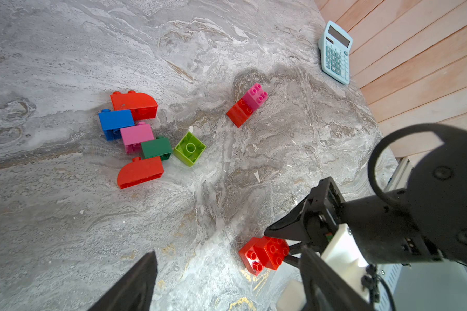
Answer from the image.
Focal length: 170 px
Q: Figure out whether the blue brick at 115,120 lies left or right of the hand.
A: Left.
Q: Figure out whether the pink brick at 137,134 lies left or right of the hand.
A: Left.
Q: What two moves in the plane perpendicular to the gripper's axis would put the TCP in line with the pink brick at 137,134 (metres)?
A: Left: 0.104 m / up: 0.022 m.
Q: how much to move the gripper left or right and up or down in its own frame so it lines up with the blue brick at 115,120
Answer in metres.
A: Left: 0.125 m / up: 0.037 m.
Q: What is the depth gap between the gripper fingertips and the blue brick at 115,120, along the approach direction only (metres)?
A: About 0.127 m.
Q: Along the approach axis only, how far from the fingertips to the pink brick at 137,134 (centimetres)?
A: About 12.7 cm.
